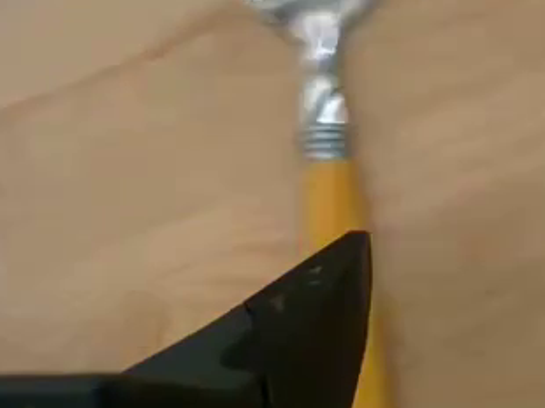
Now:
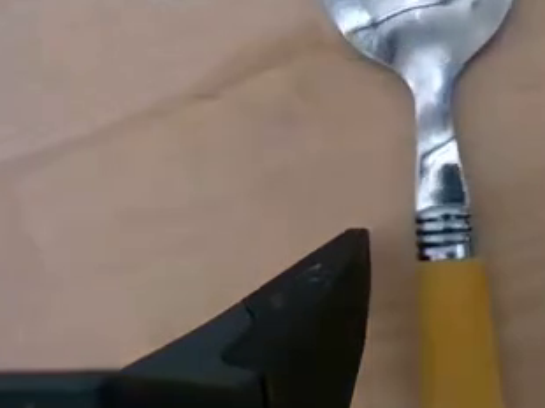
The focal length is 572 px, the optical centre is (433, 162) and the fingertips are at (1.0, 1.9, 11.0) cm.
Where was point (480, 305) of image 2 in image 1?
[351, 190]
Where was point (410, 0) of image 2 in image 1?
out of view
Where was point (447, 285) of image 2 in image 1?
[325, 177]
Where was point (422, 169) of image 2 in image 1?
[309, 99]
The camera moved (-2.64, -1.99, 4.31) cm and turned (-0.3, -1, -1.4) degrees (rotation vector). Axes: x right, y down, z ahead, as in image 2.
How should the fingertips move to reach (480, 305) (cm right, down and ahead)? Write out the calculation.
Match in image 1: (351, 190)
Lens distortion: small
Corrected for the turn = (351, 190) rotated by (0.3, 1, 1.4) degrees = (361, 185)
Shift in y = 185 - 305 = -120 px
Pixels from centre = 185 - 162 = 23 px
Depth = (focal length * move down - pixels from centre * move ahead) / shift = (572 * (-1.99) - 23 * 4.31) / (-120) = (-1138.28 - 99.13) / (-120) = -1237.41 / (-120) = 10.3 cm
Right of the camera = (x - centre x) * depth / focal length = (480 - 433) * 10.3 / 572 = 0.8 cm
Down from the camera = (y - centre y) * depth / focal length = (305 - 162) * 10.3 / 572 = 2.6 cm
From the fingertips = (right, down, depth) - fingertips = (0.8, 2.6, 10.3) - (1.0, 1.9, 11.0) = (-0.2, 0.7, -0.7) cm
Is that point where the fingertips would close? yes
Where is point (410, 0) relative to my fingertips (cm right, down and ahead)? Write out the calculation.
Match in image 1: out of view, so can't triangulate
Depth by eye: about 11.0 cm
Right of the camera = (x - centre x) * depth / focal length = (410 - 433) * 11.0 / 572 = -0.4 cm
Down from the camera = (y - centre y) * depth / focal length = (0 - 162) * 11.0 / 572 = -3.1 cm
From the fingertips = (right, down, depth) - fingertips = (-0.4, -3.1, 11.0) - (1.0, 1.9, 11.0) = (-1.4, -5.0, 0.0) cm
Is that point where the fingertips would close? no
